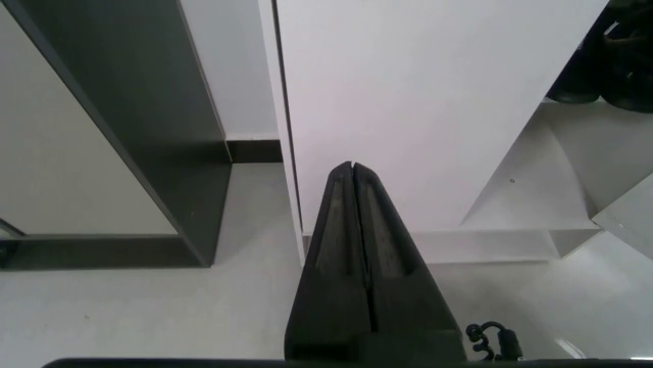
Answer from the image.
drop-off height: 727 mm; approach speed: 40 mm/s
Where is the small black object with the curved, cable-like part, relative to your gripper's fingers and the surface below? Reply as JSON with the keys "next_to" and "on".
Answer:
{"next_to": "the black gripper fingers", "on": "the pale floor"}
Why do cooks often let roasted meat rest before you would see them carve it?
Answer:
Resting helps the meat hold on to its juices, so less runs out when it is carved.
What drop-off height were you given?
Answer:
727 mm
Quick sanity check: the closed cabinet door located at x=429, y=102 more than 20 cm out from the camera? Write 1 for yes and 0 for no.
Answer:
1
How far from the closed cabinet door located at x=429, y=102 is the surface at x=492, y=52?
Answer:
6.1 cm
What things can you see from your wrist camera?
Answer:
I can see my black gripper fingers, a large white panel, a dark grey-framed piece of furniture, a white shelf-like unit, dark objects at the upper right, and a small black item with a curved part on the pale floor.
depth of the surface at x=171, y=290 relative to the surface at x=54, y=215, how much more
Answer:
13.2 cm
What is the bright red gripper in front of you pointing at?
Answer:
The gripper is black, not red, and it points toward a white panel.
